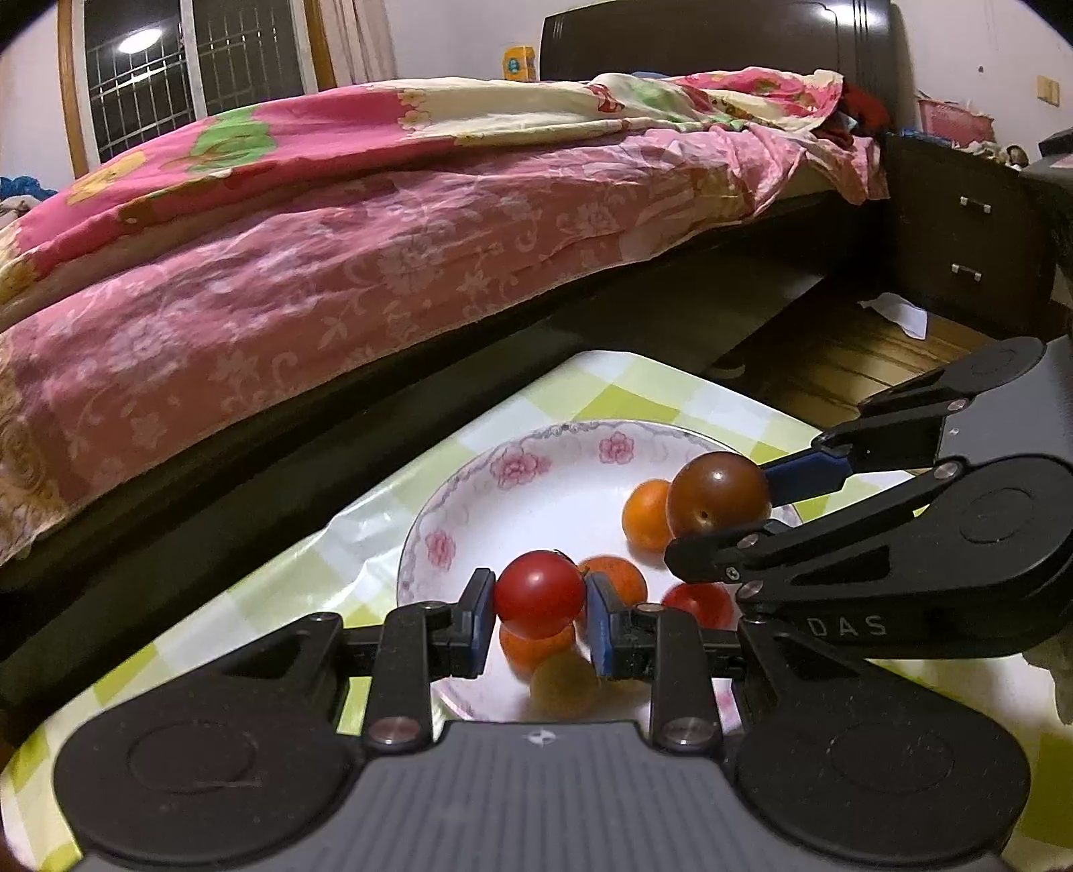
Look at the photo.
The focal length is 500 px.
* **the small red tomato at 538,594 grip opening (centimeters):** 2.9
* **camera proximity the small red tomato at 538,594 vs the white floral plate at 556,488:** small red tomato
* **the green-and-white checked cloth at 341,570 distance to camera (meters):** 0.243
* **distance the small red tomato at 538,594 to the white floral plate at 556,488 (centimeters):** 12.3
